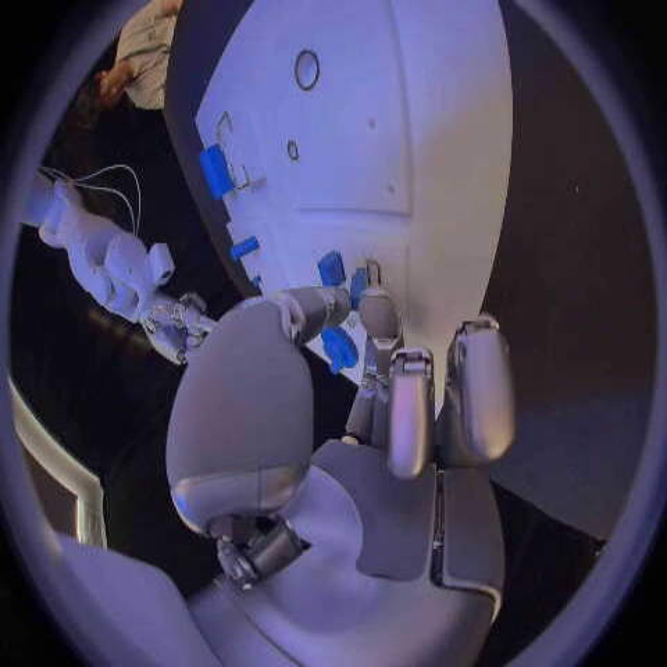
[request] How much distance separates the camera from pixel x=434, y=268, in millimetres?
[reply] Pixel x=434, y=268 sits about 102 mm away.
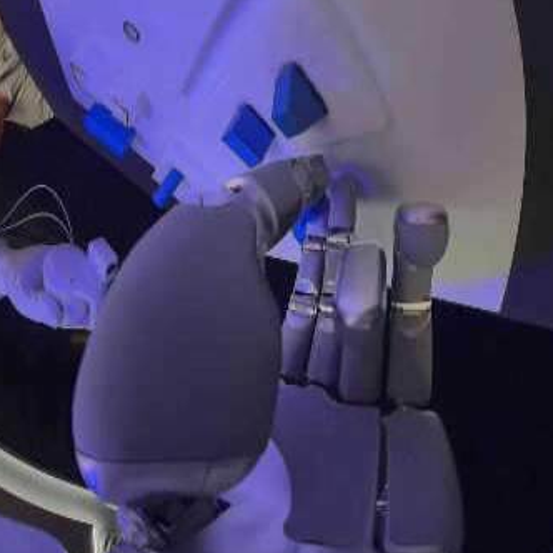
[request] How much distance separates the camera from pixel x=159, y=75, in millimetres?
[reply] Pixel x=159, y=75 sits about 104 mm away.
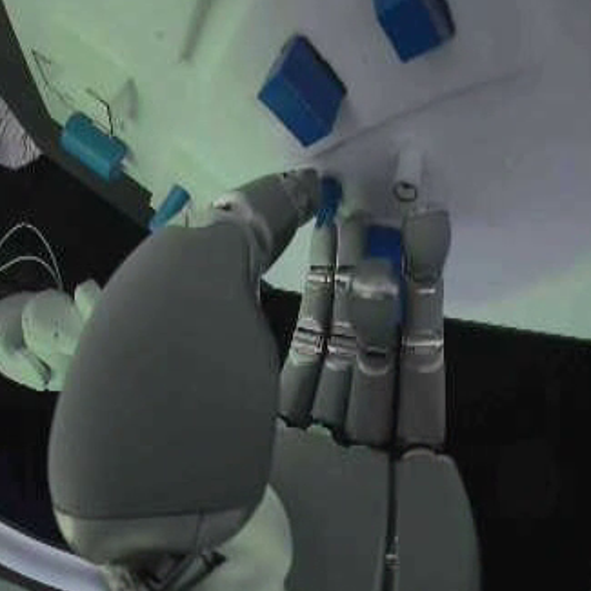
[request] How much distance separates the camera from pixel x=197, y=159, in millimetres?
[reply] Pixel x=197, y=159 sits about 146 mm away.
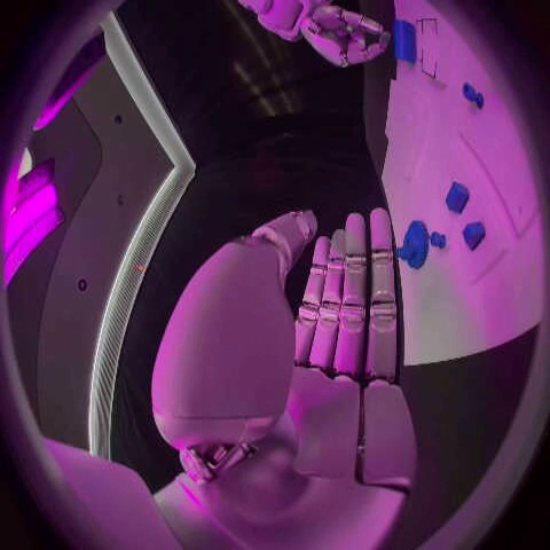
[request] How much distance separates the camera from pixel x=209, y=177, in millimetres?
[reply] Pixel x=209, y=177 sits about 1324 mm away.
